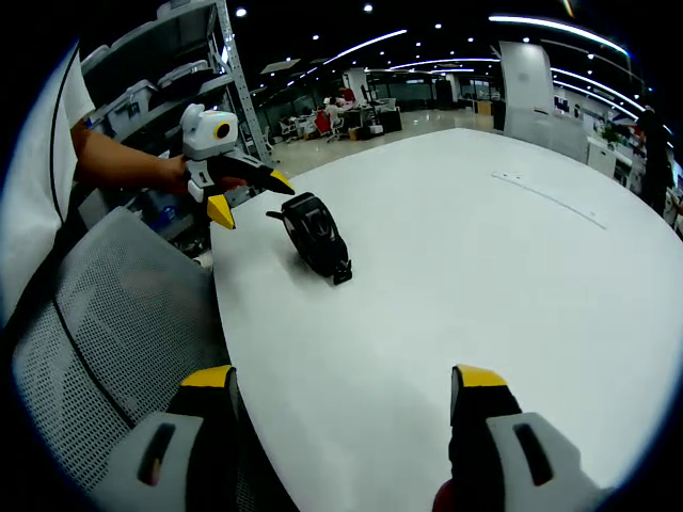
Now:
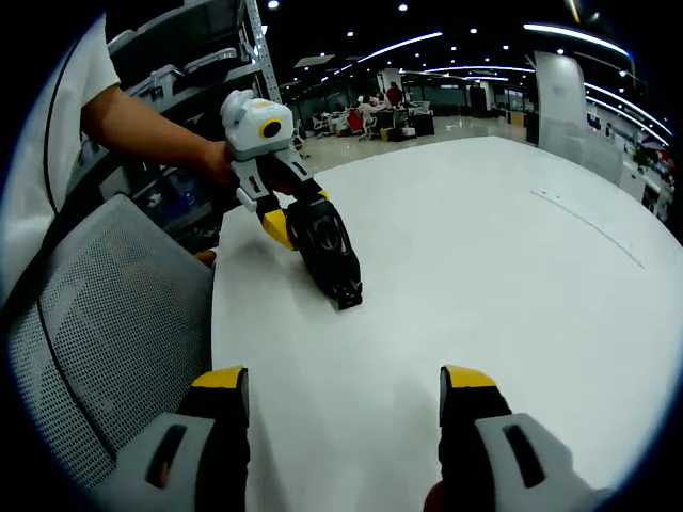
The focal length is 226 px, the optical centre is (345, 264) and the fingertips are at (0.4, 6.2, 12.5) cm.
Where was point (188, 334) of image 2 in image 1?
[199, 329]
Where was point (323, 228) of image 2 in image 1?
[316, 219]
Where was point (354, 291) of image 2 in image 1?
[345, 268]
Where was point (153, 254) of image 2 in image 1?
[156, 259]
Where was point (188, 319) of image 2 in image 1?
[197, 316]
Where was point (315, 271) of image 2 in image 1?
[310, 255]
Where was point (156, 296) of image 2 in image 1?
[166, 296]
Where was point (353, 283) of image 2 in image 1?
[343, 262]
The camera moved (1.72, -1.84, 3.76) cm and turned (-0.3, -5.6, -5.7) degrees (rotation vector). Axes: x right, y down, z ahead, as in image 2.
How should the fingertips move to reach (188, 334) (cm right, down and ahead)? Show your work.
Same point in image 1: (199, 329)
Lens distortion: too large to triangulate
Estimated depth ≈ 20.0 cm
Right of the camera ≈ -17.7 cm
Down from the camera ≈ 7.9 cm
Offset = (right, down, depth) - fingertips = (-17.7, 7.9, 20.0) - (0.4, 6.2, 12.5) = (-18.1, 1.7, 7.5) cm
Would closing now pinch that exact spot? no
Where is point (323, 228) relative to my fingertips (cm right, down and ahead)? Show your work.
Same point in image 1: (316, 219)
Lens distortion: small
With the camera's turn undone = (316, 219) rotated by (0.3, 5.6, 5.7) degrees = (343, 217)
Shift in x = 343 - 323 = 20 px
Pixels from centre = 343 - 345 = -2 px
Depth = (focal length · move right - pixels from centre · move ahead) / shift = (226 · 1.72 - (-2) · 3.76) / 20 = (388.72 - (-7.52)) / 20 = 396.24 / 20 = 19.8 cm
Right of the camera = (x - centre x) · depth / focal length = (323 - 345) · 19.8 / 226 = -1.9 cm
Down from the camera = (y - centre y) · depth / focal length = (228 - 264) · 19.8 / 226 = -3.2 cm
Offset = (right, down, depth) - fingertips = (-1.9, -3.2, 19.8) - (0.4, 6.2, 12.5) = (-2.3, -9.4, 7.3) cm
Would closing now pinch that exact spot? no
